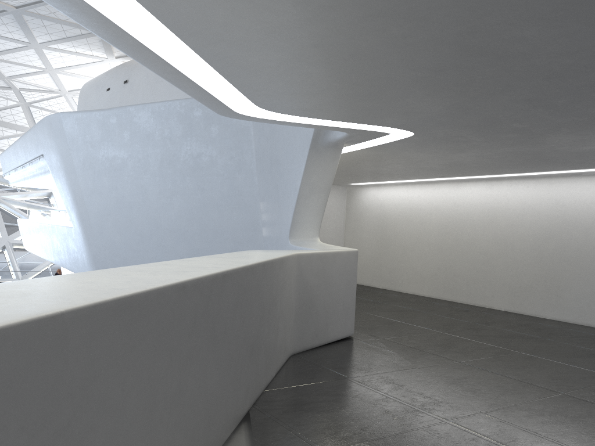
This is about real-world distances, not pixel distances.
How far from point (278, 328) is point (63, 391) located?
500 centimetres

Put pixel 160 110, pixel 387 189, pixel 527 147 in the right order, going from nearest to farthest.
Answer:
pixel 527 147 < pixel 160 110 < pixel 387 189

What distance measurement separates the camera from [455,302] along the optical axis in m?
16.1

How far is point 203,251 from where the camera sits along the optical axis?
1508 centimetres

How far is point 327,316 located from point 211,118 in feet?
26.5

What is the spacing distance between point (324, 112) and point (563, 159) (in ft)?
20.9

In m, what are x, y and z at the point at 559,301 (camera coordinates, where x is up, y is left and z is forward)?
(-2.08, -6.90, 13.59)

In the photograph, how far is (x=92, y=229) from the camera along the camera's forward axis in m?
17.6

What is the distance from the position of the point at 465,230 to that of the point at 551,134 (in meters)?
7.79

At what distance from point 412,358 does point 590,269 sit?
7.06 metres

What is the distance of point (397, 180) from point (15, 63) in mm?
33503

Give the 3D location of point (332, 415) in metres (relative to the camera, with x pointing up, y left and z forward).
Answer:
(-2.17, -0.39, 5.81)

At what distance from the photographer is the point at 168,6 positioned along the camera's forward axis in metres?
4.00

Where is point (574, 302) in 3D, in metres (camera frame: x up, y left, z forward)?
(-2.06, -7.13, 13.27)

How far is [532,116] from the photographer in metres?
7.46

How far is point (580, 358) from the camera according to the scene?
368 inches

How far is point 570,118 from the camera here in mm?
7431

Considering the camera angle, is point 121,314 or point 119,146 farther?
point 119,146

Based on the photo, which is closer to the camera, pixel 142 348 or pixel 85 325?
pixel 85 325

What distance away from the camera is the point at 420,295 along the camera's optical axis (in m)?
17.4

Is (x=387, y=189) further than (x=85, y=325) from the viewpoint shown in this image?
Yes

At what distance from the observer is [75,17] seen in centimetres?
429

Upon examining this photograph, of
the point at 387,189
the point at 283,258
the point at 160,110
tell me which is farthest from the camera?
the point at 387,189
